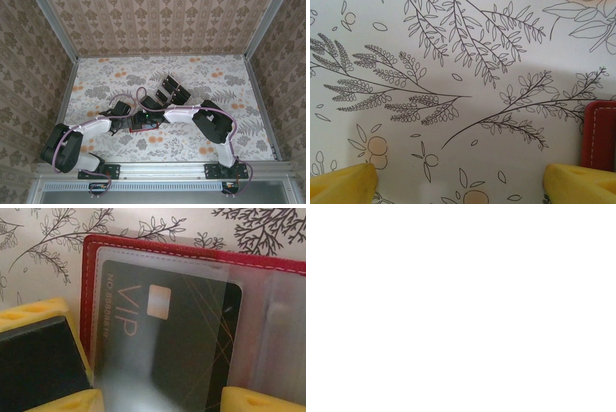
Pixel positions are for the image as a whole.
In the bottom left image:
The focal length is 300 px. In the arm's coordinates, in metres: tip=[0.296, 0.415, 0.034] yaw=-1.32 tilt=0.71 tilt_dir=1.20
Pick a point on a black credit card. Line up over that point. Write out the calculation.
Black credit card: at (172, 327)
Where the gripper would land: (184, 387)
Gap right in the image: about -0.004 m
Gap up in the image: about 0.021 m
Image right, in the arm's axes = (cos(yaw), sin(yaw)) = (cos(-1.32), sin(-1.32)) = (0.248, -0.969)
Image up, in the arm's axes = (-sin(yaw), cos(yaw)) = (0.969, 0.248)
Move = gap right * image right + gap up * image up = -0.004 * (0.248, -0.969) + 0.021 * (0.969, 0.248) = (0.019, 0.009) m
Target = tip + move = (0.296, 0.415) + (0.019, 0.009) = (0.315, 0.424) m
Length of the move = sqrt(0.019^2 + 0.009^2) = 0.021 m
Already lined up (within 0.02 m)? 0.021 >= 0.02, so no
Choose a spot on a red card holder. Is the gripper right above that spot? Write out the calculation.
Red card holder: at (293, 264)
Where the gripper would land: (184, 387)
Gap right in the image: about 0.034 m
Gap up in the image: about 0.042 m
Image right, in the arm's axes = (cos(yaw), sin(yaw)) = (cos(-1.32), sin(-1.32)) = (0.248, -0.969)
Image up, in the arm's axes = (-sin(yaw), cos(yaw)) = (0.969, 0.248)
Move = gap right * image right + gap up * image up = 0.034 * (0.248, -0.969) + 0.042 * (0.969, 0.248) = (0.049, -0.023) m
Target = tip + move = (0.296, 0.415) + (0.049, -0.023) = (0.345, 0.392) m
Length of the move = sqrt(0.049^2 + (-0.023)^2) = 0.054 m
Lined up (within 0.02 m)? 0.054 >= 0.02, so no
